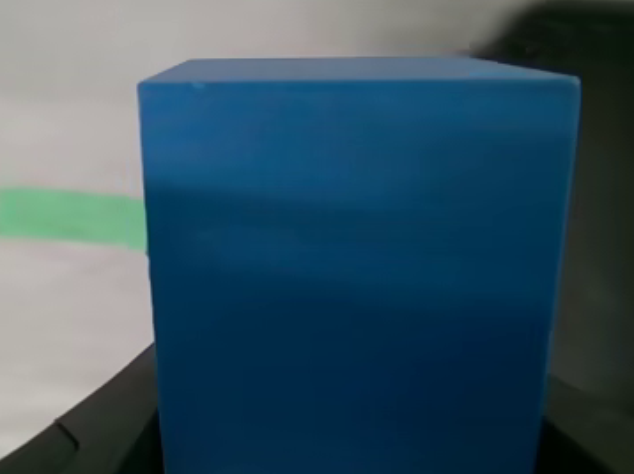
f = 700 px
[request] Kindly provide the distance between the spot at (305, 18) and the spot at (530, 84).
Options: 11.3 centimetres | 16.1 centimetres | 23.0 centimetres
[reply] 23.0 centimetres
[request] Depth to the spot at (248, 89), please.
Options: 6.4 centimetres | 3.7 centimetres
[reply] 6.4 centimetres
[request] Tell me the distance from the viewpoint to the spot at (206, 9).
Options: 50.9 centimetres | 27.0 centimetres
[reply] 27.0 centimetres
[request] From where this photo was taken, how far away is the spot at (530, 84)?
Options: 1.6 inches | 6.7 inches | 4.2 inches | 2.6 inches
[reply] 2.6 inches
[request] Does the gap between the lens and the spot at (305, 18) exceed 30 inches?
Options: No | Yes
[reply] No
